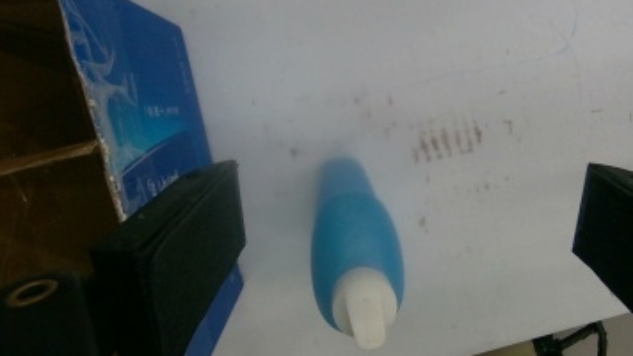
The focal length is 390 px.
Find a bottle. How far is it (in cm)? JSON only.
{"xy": [358, 262], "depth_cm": 20.8}
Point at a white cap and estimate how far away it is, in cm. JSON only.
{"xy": [365, 305], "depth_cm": 18.7}
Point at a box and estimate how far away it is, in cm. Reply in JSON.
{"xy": [98, 130], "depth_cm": 18.2}
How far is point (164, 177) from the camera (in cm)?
24.5
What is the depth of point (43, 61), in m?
0.296
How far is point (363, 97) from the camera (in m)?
0.366
